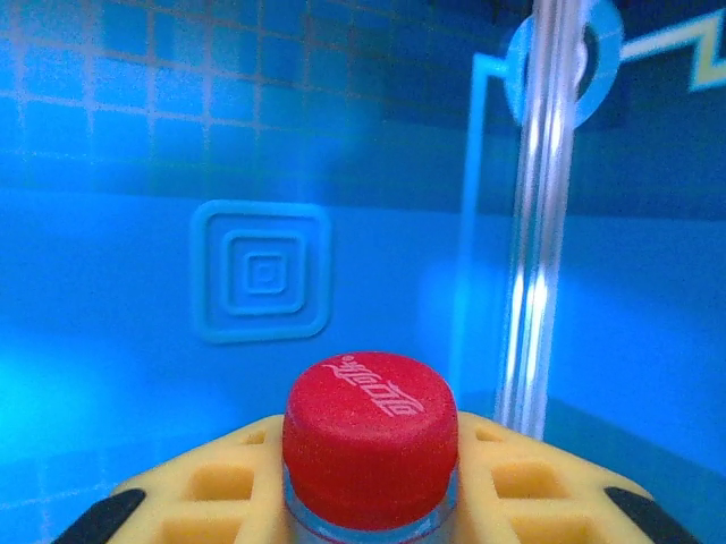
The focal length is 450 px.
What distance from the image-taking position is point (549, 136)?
1.424 feet

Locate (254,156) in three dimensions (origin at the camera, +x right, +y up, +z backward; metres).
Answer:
(-0.086, 0.094, -0.348)

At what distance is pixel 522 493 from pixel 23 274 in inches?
13.49

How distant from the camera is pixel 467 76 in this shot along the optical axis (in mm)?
415

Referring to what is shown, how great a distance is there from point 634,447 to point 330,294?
0.987 feet

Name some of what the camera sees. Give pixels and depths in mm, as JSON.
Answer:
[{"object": "red-capped bottle", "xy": [369, 419], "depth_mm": 66}]

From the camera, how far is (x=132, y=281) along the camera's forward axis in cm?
32.5

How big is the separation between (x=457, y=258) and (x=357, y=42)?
21.6cm

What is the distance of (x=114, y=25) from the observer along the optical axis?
0.296m

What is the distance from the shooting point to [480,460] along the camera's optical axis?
7.1cm

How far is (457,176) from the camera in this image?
428mm

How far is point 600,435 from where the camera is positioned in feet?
1.367

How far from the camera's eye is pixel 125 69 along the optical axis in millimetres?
303

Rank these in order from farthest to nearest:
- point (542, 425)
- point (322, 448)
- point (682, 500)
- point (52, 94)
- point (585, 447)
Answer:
1. point (542, 425)
2. point (585, 447)
3. point (682, 500)
4. point (52, 94)
5. point (322, 448)

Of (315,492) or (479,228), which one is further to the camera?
(479,228)

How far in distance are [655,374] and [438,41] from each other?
1.132 ft

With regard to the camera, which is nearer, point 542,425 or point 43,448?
point 43,448

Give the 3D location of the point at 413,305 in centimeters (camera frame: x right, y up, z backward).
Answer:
(4.7, -2.8, -43.0)
